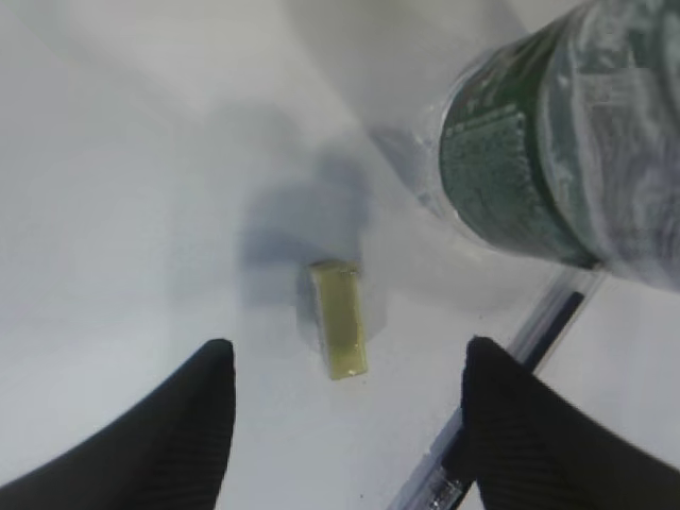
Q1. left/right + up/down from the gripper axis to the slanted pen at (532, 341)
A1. The sideways and vertical offset from the gripper's axis to the slanted pen at (532, 341) is 63 mm to the right and 24 mm down.

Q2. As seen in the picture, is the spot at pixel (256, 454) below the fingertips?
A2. Yes.

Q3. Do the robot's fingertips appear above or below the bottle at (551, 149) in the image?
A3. The robot's fingertips appear below the bottle at (551, 149) in the image.

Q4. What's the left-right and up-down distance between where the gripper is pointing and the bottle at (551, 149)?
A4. Go 33 mm to the right and 55 mm up.

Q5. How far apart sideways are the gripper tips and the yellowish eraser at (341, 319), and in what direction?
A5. About 2 mm to the left, I think.

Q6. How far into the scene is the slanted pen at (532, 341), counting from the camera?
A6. Close to 178 mm.

